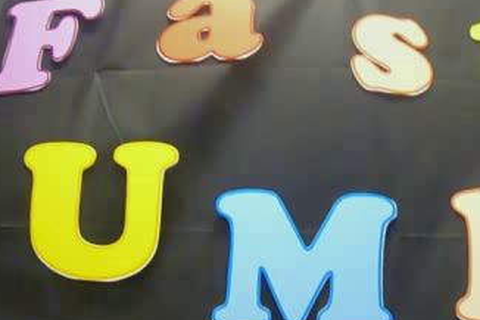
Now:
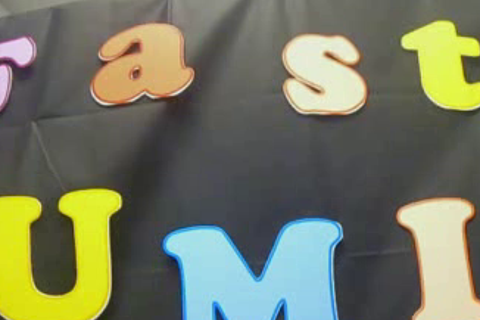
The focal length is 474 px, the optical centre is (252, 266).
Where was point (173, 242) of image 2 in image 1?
[226, 203]
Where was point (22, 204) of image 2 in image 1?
[77, 150]
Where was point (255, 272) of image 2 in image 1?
[305, 241]
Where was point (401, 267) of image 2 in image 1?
[450, 253]
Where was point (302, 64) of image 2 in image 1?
[371, 42]
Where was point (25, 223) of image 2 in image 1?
[78, 170]
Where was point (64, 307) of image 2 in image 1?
[107, 257]
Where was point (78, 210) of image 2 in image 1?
[133, 161]
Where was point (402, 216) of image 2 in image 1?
[457, 201]
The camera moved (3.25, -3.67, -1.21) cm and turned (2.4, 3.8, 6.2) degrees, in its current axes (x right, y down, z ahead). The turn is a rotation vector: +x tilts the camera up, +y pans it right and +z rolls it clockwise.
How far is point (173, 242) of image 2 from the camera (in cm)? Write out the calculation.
In image 1: (226, 203)
Lens distortion: too large to triangulate
Depth ≈ 91.0 cm
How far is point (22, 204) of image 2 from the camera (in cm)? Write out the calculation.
In image 1: (77, 150)
Lens distortion: too large to triangulate
Depth ≈ 90.9 cm
